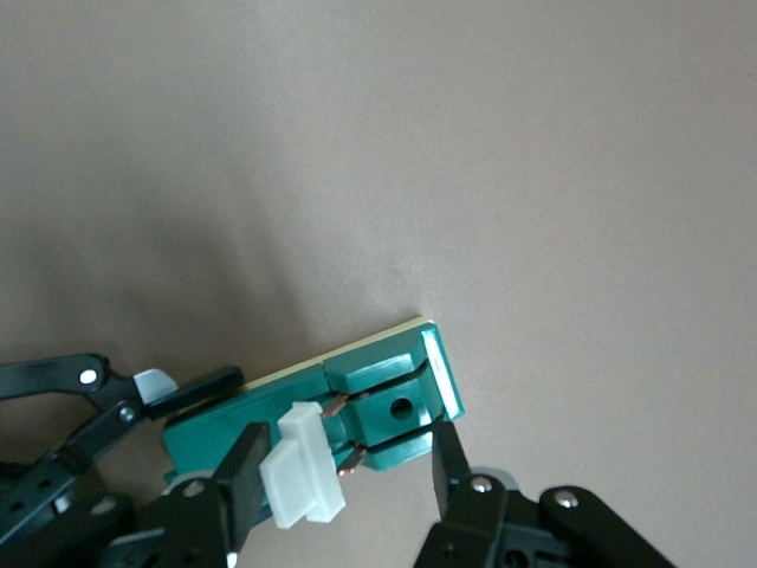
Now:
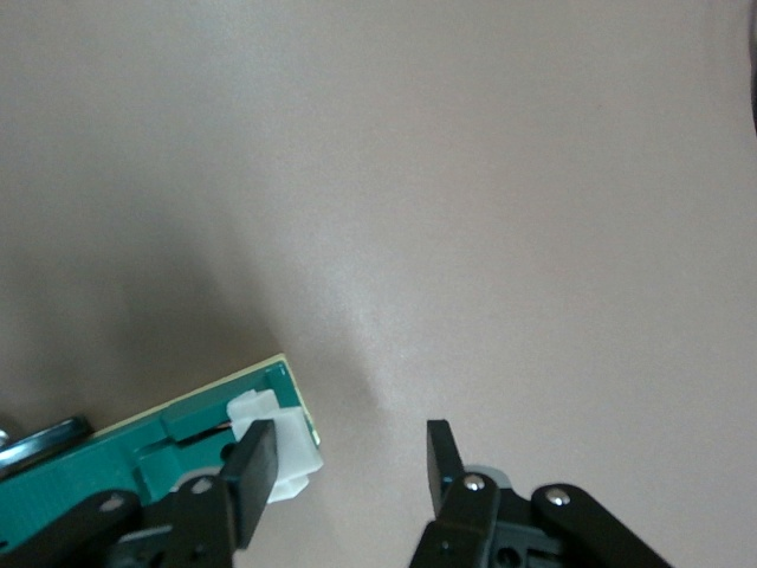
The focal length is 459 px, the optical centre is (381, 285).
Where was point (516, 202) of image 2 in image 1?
[655, 174]
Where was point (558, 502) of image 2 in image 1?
on the gripper
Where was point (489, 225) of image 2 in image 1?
[626, 197]
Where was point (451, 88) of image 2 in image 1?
[596, 51]
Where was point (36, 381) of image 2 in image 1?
[190, 331]
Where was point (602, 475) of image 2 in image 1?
[724, 457]
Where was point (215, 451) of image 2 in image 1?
[385, 407]
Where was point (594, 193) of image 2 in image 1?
[735, 167]
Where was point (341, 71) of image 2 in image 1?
[488, 30]
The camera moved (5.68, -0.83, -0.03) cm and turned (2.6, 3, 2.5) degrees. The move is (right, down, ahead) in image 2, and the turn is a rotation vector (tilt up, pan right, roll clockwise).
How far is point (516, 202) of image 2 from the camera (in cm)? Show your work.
In image 1: (655, 174)
Lens distortion: small
Without the rotation = (655, 174) rotated by (-2.6, -3, -2.5) degrees = (616, 188)
Parallax in x = 616 - 516 = 100 px
Pixels from centre = 616 - 381 = 235 px
Depth = (focal length * move right - pixels from centre * move ahead) / parallax = (459 * 5.68 - 235 * (-0.03)) / 100 = (2607.12 - (-7.05)) / 100 = 2614.17 / 100 = 26.1 cm
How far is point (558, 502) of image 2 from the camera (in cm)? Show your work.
In image 1: it moves with the camera, so can't triangulate
Depth ~ 10.4 cm
